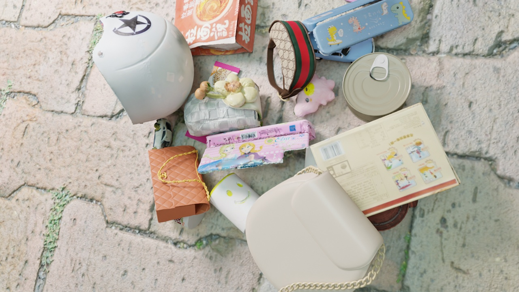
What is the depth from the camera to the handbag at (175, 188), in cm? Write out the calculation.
Edge pixels: (173, 146), (184, 217)
Real size across the line of sight ~ 15.5 cm
Apparent size = sqrt((184 - 173)**2 + (217 - 146)**2) = 72 px
Focal length ~ 370 px
Depth = focal length * real size / apparent size = 370 * 15.5 / 72 = 79.7 cm
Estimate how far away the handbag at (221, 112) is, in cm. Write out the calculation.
Edge pixels: (184, 117), (261, 105)
Real size across the line of sight ~ 16.9 cm
Apparent size = sqrt((261 - 184)**2 + (117 - 105)**2) = 78 px
Depth = focal length * real size / apparent size = 370 * 16.9 / 78 = 80.2 cm
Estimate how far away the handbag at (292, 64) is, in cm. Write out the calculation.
Edge pixels: (286, 20), (286, 99)
Real size across the line of sight ~ 16.9 cm
Apparent size = 99 - 20 = 79 px
Depth = focal length * real size / apparent size = 370 * 16.9 / 79 = 79.2 cm
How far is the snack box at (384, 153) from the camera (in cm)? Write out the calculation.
Edge pixels: (317, 167), (431, 122)
Real size across the line of sight ~ 21.9 cm
Apparent size = sqrt((431 - 317)**2 + (167 - 122)**2) = 123 px
Depth = focal length * real size / apparent size = 370 * 21.9 / 123 = 65.9 cm
